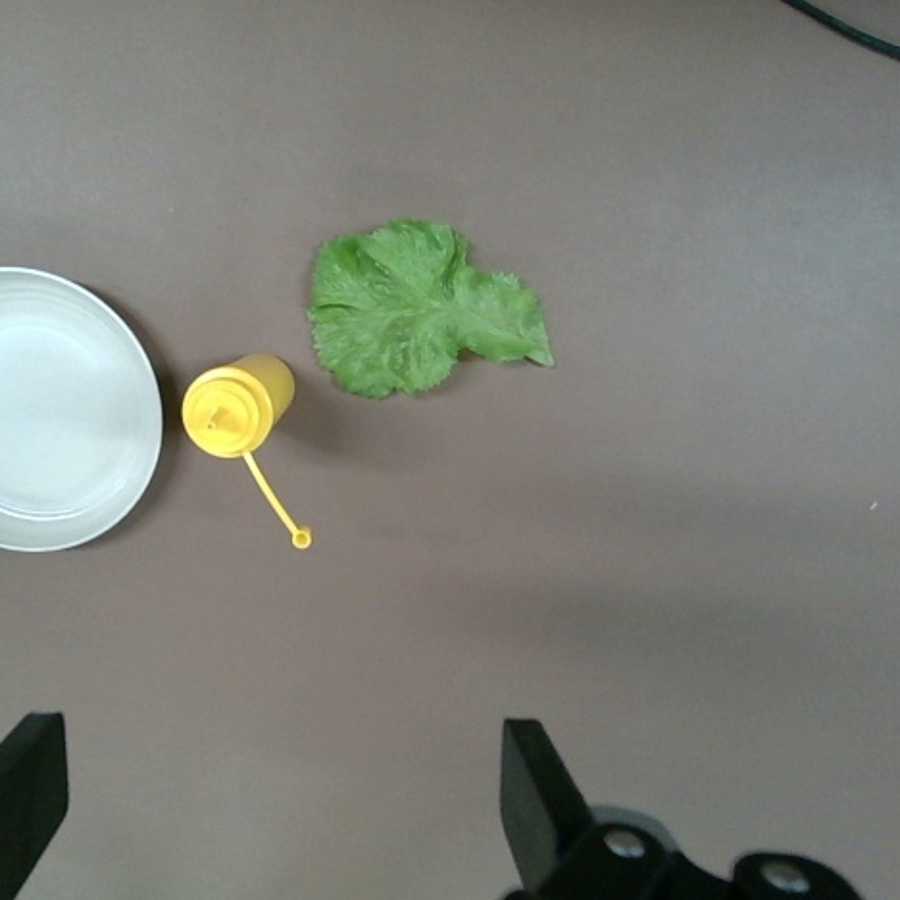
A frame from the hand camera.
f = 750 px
The displacement from the fingertips to the leaf in the end-effector frame is 5.5 centimetres to the right, 12.6 centimetres up and 34.9 centimetres forward.
The separation between the fingertips and the yellow squeeze bottle measures 23.4 centimetres.
